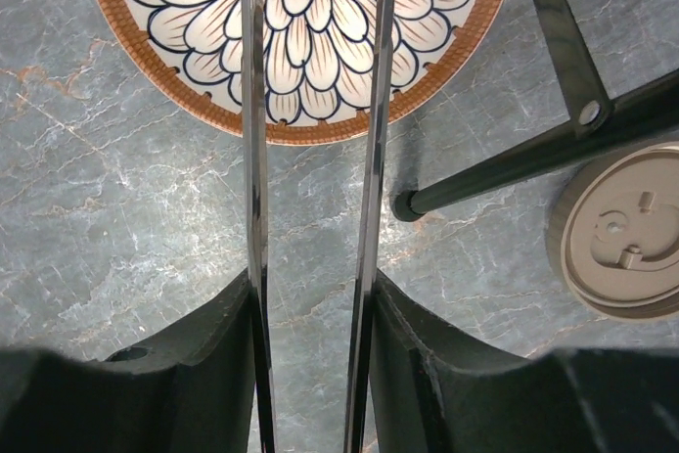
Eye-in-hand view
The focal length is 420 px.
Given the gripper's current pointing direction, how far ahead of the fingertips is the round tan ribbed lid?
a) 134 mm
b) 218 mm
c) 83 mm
c) 83 mm
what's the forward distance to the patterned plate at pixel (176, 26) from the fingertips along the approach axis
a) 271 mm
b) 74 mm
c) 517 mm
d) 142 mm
d) 142 mm
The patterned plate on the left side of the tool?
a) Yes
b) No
a) Yes
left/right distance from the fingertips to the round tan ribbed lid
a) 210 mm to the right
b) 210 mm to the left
a) 210 mm to the right
